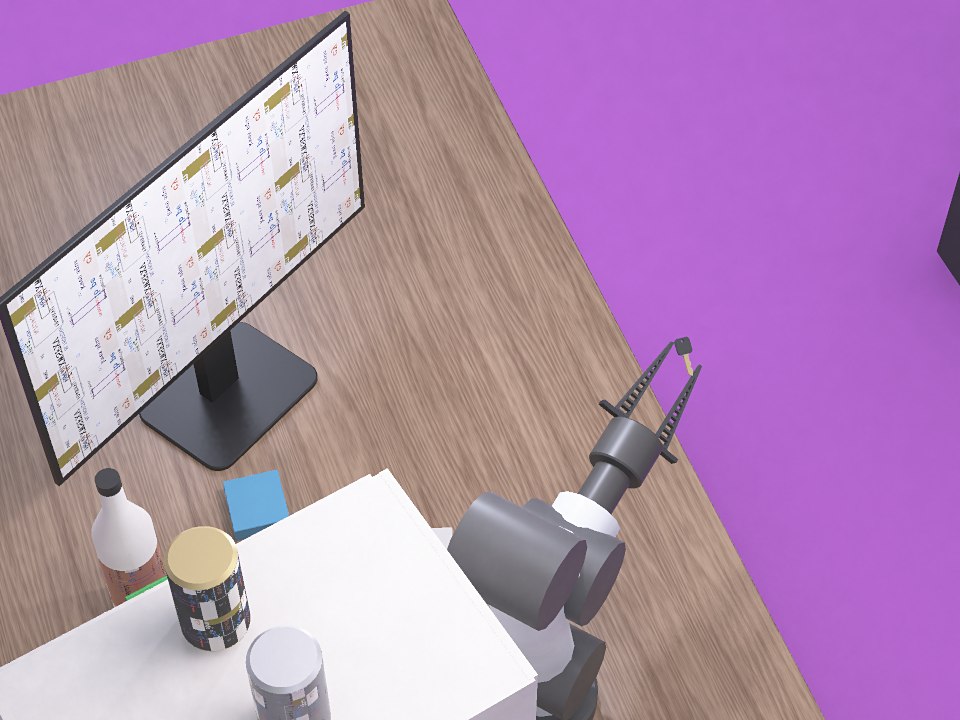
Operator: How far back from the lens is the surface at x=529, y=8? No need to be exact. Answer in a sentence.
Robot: From where the picture was taken, the surface at x=529, y=8 is about 447 cm away.
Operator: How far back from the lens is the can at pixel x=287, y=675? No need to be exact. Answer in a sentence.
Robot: From where the picture was taken, the can at pixel x=287, y=675 is about 162 cm away.
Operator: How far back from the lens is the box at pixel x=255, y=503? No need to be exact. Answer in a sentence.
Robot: From where the picture was taken, the box at pixel x=255, y=503 is about 257 cm away.
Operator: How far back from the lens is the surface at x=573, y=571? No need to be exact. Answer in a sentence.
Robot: From where the picture was taken, the surface at x=573, y=571 is about 201 cm away.
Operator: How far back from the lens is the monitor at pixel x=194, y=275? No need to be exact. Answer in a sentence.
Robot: From where the picture was taken, the monitor at pixel x=194, y=275 is about 245 cm away.
